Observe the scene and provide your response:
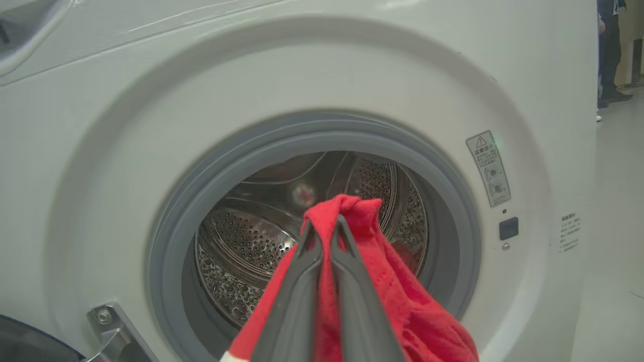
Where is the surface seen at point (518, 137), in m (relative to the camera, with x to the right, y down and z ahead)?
(0.168, -0.049, 0.205)

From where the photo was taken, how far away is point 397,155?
199mm

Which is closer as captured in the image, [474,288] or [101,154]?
[101,154]

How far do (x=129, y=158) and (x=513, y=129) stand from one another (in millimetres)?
302

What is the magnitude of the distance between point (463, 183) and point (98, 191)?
0.288 m

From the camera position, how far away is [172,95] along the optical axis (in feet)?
0.531

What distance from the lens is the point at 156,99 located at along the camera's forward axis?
16.0 centimetres

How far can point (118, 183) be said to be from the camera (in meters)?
0.171

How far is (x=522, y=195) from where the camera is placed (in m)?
0.221

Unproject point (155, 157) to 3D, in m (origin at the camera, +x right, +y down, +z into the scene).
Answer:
(-0.118, -0.026, 0.170)

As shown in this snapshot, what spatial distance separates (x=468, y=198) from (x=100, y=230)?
0.990 ft

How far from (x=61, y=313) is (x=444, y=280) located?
34.4 centimetres

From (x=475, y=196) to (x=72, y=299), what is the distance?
0.353 metres

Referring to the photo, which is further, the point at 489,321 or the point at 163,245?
the point at 489,321

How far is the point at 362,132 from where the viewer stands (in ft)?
0.627

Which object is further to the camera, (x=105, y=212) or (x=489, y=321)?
(x=489, y=321)

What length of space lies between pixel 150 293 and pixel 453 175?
276 mm

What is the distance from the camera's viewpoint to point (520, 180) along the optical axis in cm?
21.7

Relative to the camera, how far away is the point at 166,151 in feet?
0.559

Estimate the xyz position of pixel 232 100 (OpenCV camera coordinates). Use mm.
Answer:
(-61, -64, 166)

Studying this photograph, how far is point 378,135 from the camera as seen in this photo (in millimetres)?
194
